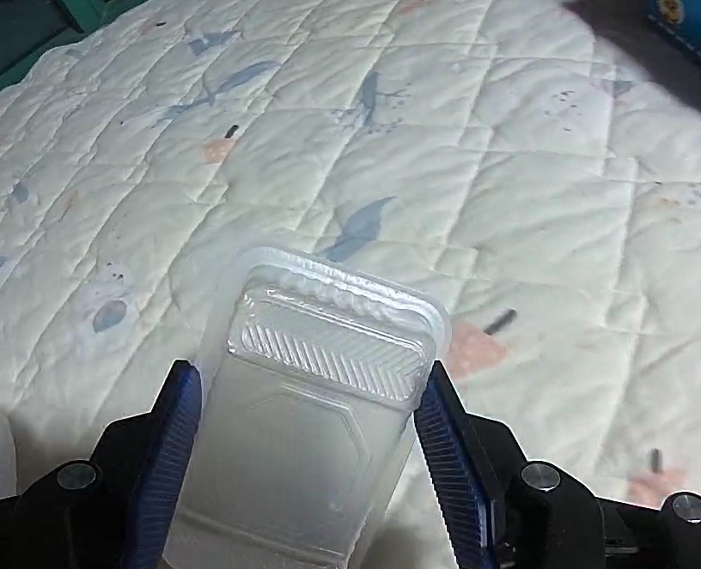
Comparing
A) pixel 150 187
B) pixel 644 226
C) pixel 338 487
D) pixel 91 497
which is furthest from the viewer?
pixel 150 187

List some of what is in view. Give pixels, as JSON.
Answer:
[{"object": "clear rectangular plastic tray", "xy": [311, 414]}]

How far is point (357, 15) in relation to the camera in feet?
1.207

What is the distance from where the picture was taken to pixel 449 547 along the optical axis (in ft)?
0.546

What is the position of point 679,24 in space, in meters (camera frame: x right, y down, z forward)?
(0.198, -0.146, 0.239)

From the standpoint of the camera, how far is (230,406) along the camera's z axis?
0.388 feet

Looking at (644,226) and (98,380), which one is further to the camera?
(98,380)

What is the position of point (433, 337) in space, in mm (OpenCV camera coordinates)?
(19, 12, 120)

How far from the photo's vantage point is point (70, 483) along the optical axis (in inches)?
2.83

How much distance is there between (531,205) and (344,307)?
148mm

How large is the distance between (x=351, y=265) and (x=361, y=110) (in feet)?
0.368

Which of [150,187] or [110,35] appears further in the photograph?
[110,35]

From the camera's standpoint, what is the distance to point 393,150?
0.913ft

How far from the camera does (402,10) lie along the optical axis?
0.354 meters

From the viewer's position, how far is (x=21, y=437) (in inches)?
9.72

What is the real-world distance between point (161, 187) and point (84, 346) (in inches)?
4.56

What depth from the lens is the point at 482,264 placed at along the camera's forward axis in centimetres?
22.6

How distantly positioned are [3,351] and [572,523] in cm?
33.6
